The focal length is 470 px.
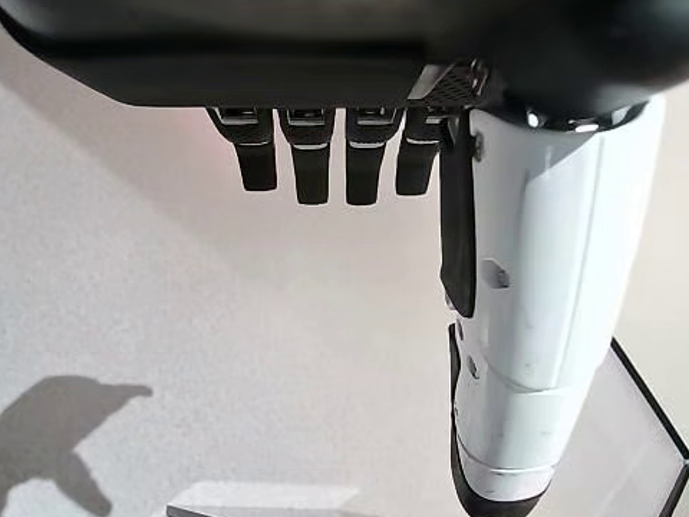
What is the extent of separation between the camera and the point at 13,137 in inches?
26.80

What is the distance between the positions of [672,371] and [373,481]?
1.07 metres

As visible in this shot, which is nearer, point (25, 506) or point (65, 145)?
point (25, 506)

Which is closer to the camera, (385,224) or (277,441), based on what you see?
(277,441)

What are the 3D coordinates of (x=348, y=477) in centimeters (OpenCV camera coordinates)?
(0.5, 35.8, 78.6)

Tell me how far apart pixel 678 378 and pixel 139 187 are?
1.52 m

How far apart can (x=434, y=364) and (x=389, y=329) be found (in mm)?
136

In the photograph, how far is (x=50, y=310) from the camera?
61.5 cm

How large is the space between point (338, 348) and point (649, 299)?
0.99 meters

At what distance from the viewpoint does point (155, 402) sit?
64.9cm

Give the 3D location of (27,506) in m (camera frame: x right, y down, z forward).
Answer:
(-0.348, 0.271, 0.524)

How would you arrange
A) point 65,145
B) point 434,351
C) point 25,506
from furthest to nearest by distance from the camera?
point 434,351
point 65,145
point 25,506

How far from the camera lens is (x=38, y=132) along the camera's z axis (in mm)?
707

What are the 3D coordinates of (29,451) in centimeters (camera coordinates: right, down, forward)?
(-36.1, 22.0, 54.3)

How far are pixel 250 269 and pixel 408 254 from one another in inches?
17.52

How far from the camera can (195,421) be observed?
2.206 feet

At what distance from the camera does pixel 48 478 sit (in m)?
0.54

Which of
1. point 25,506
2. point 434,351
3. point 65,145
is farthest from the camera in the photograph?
point 434,351

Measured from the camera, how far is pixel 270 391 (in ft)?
2.50

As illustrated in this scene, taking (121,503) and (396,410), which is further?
(396,410)

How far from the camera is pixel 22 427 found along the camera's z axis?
54.8cm

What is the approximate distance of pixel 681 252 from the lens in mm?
1224

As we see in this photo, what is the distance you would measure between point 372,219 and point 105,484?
742mm
